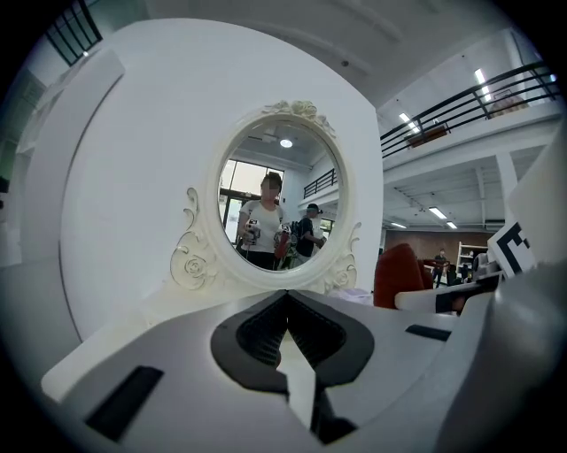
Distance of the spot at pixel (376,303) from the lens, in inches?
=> 5.7 inches.
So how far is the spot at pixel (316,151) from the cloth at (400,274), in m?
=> 0.511 meters.
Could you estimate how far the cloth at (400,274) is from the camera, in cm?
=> 13.6 centimeters.
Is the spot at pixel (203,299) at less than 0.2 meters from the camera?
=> No.
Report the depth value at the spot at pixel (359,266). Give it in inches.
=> 19.6 inches.
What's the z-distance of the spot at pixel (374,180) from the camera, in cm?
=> 57.0 centimeters.
